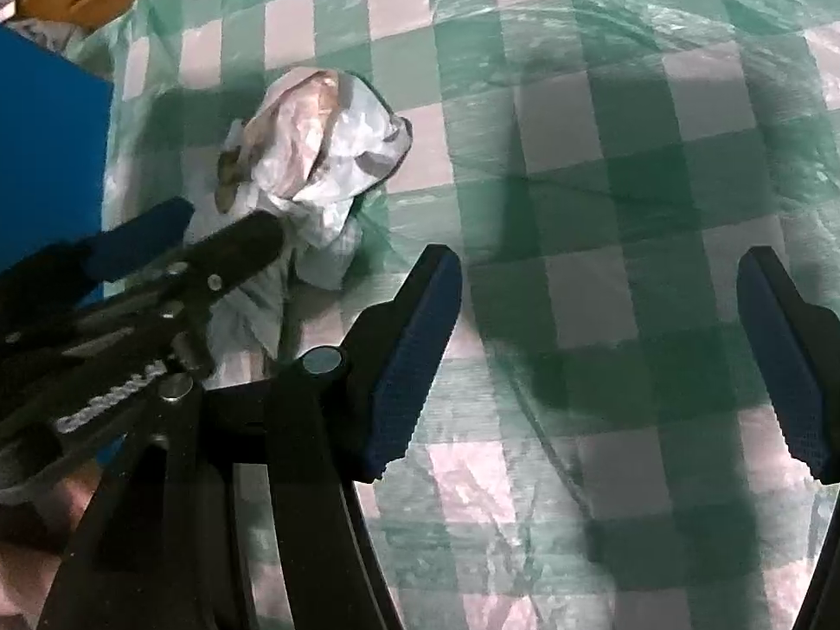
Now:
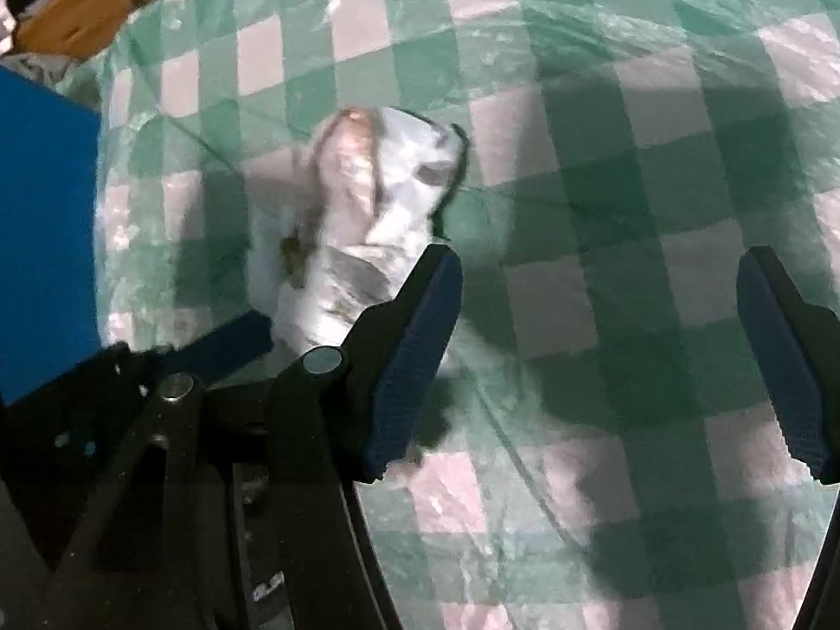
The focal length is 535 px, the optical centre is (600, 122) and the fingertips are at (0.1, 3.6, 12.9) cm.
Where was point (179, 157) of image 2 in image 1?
[199, 130]
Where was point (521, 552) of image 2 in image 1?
[550, 543]
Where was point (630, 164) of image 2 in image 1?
[676, 156]
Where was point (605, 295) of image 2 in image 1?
[645, 287]
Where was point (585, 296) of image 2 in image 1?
[625, 287]
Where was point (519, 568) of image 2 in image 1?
[547, 560]
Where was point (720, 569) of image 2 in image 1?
[726, 566]
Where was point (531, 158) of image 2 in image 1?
[580, 145]
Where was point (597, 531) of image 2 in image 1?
[613, 526]
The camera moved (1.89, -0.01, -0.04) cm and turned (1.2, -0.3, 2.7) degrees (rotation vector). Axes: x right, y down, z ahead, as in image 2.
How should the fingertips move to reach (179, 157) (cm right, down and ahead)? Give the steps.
In image 1: (199, 130)
Lens distortion: too large to triangulate
Estimated depth ≈ 21.2 cm
Right of the camera ≈ -21.7 cm
Down from the camera ≈ 1.8 cm
From the fingertips = (right, down, depth) - fingertips = (-21.7, 1.8, 21.2) - (0.1, 3.6, 12.9) = (-21.8, -1.8, 8.3) cm
Is that point where the fingertips would close? no
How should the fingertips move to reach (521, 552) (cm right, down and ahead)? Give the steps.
In image 1: (550, 543)
Lens distortion: too large to triangulate
Estimated depth ≈ 15.5 cm
Right of the camera ≈ -3.1 cm
Down from the camera ≈ 16.6 cm
From the fingertips = (right, down, depth) - fingertips = (-3.1, 16.6, 15.5) - (0.1, 3.6, 12.9) = (-3.2, 13.0, 2.6) cm
Is that point where the fingertips would close? no
